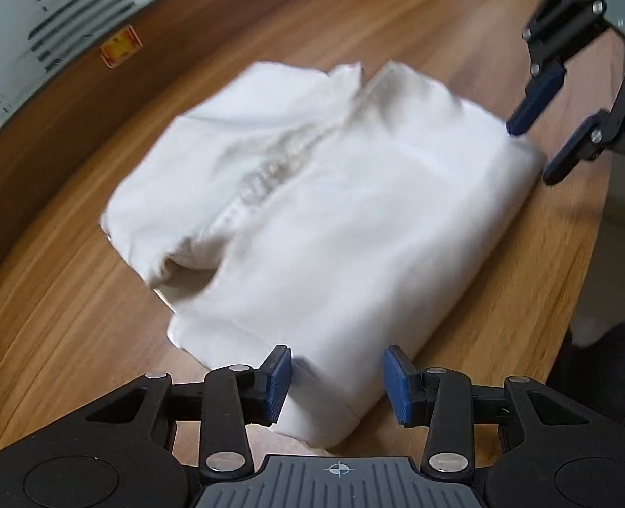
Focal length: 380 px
Q1. What's the extra depth of the spot at pixel (590, 119) beyond the spot at pixel (410, 390)? Measure in meters.
A1. By about 0.052 metres.

Q2. Of the two, the spot at pixel (141, 42) and the spot at pixel (259, 281), which is closest to the camera?
A2. It looks like the spot at pixel (259, 281) is nearer.

Q3. Quick one: depth of the spot at pixel (350, 61)? Measure in meters.
A3. Looks like 0.388 metres.

Q4. I want to know how far the spot at pixel (314, 259) is from the camera. Measure in meters.
A4. Around 0.193 metres.

Q5. Give the 3D distance separating the spot at pixel (350, 61) and the spot at pixel (141, 42). Measure in meters.
A5. Best guess: 0.311 metres.

Q6. How far does the camera sit from the spot at pixel (257, 286)? Measure in meters.
A6. Approximately 0.198 metres.

